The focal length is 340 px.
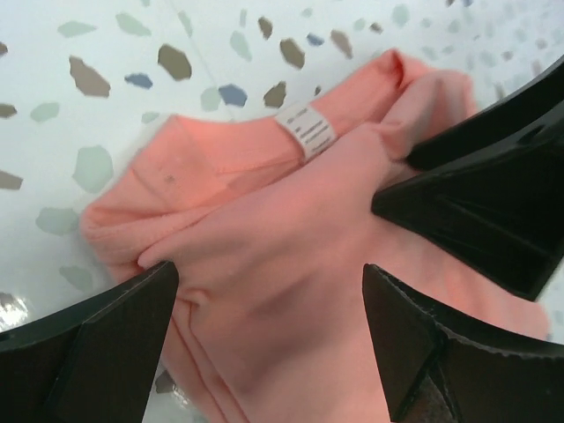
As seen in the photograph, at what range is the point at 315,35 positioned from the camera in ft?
0.696

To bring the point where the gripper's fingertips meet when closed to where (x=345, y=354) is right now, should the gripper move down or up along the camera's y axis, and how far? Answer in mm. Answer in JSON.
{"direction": "down", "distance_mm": 48}

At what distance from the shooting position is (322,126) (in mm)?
195

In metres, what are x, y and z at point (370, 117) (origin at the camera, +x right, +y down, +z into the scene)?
(0.051, -0.060, 0.213)

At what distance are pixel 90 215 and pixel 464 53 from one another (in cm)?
30.1

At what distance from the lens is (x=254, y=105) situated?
7.40 inches

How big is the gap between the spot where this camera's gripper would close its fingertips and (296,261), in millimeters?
18

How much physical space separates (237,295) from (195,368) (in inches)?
1.43

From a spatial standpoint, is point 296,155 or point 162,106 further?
point 296,155

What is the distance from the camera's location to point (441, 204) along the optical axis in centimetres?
15.3

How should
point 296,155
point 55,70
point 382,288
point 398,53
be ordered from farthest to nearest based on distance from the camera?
point 398,53 > point 296,155 > point 55,70 > point 382,288

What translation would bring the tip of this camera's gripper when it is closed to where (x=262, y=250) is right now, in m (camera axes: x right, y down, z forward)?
(-0.003, -0.008, 0.004)

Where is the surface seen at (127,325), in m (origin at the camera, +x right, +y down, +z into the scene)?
(-0.048, 0.033, 0.101)

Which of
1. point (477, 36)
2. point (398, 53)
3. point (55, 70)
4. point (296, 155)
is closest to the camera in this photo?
point (55, 70)

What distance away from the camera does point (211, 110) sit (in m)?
0.176

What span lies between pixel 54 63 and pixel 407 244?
7.55 inches

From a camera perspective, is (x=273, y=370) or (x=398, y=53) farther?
(x=398, y=53)

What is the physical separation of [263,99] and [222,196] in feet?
0.209

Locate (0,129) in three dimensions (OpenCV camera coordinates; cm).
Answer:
(-11.4, -3.4, 13.5)

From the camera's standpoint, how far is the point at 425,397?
8.5cm

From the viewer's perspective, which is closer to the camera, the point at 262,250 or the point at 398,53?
the point at 262,250

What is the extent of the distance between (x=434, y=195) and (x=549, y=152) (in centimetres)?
4.6

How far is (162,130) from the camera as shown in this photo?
0.158m

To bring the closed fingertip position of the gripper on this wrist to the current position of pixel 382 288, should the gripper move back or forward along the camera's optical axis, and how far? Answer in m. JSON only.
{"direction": "back", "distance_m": 0.027}

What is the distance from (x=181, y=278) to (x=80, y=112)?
0.085 metres

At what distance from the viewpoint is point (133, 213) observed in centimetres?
14.8

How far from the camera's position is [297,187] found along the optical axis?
15.9cm
